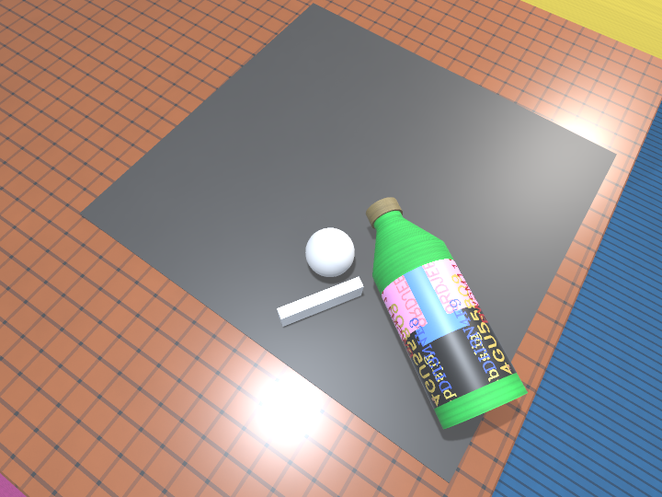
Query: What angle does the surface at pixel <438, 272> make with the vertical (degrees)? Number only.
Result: 82
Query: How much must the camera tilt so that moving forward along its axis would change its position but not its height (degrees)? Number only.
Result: 64
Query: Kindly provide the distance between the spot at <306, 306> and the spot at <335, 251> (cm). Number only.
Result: 5
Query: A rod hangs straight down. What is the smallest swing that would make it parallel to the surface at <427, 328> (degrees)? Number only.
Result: 52
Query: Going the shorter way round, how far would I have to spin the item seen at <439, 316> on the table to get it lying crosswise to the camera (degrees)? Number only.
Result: 68
